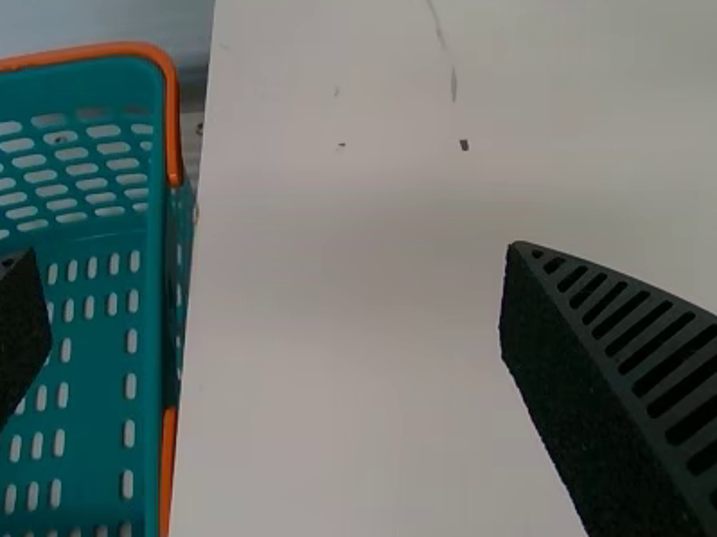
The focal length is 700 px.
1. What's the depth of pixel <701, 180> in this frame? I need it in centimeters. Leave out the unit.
31
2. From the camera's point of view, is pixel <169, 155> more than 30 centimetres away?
yes
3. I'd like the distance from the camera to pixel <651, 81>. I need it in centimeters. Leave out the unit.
34
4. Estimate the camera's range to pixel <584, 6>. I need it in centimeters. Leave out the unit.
36
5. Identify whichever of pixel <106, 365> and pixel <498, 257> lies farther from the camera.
pixel <106, 365>
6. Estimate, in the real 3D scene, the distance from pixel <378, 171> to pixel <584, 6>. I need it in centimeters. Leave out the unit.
14
